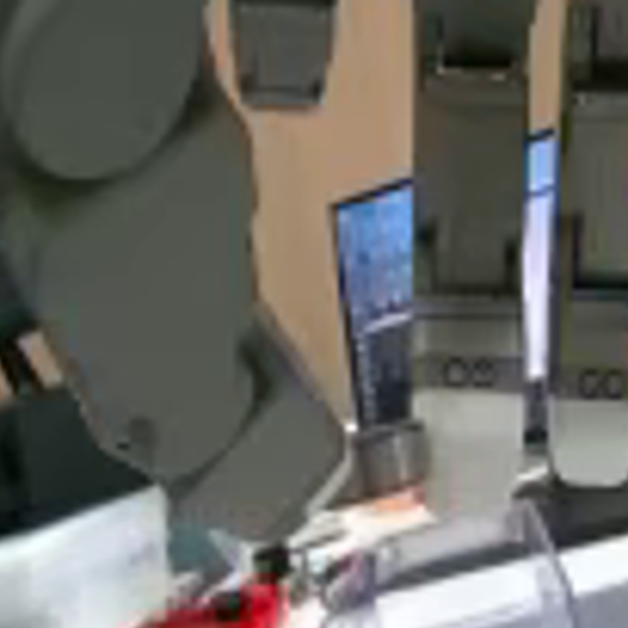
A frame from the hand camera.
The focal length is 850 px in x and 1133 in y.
(1) Estimate the distance between the camera and the lit monitor at (378,292).
(A) 2.31 m
(B) 4.41 m
(C) 1.21 m
(D) 0.63 m
Solution: C
(2) Estimate the distance between the camera and the spot at pixel (323,187).
(A) 11.91 m
(B) 5.84 m
(C) 1.41 m
(D) 2.87 m
Solution: D
(3) Estimate the distance between the camera and the spot at pixel (335,187).
(A) 1.80 m
(B) 7.18 m
(C) 2.86 m
(D) 4.53 m
Solution: C
